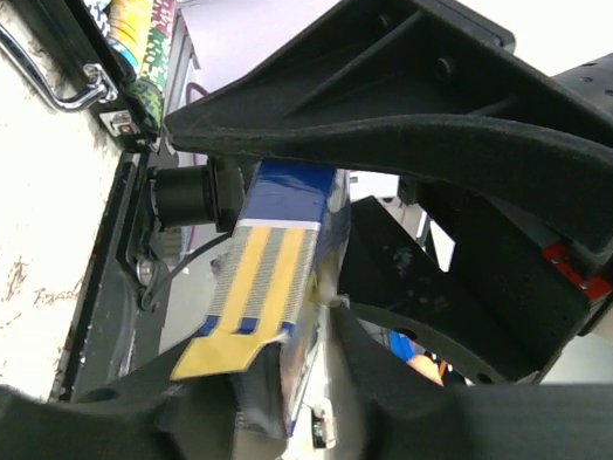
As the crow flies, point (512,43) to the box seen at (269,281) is 9.0 cm.
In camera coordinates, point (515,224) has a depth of 13.7 cm.
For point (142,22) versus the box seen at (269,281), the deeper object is point (142,22).
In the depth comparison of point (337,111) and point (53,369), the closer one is point (337,111).
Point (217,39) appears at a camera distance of 67.7 cm.
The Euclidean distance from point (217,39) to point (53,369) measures 53.1 cm.
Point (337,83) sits 13.1 cm from the camera.
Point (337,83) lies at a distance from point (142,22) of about 33.6 cm.
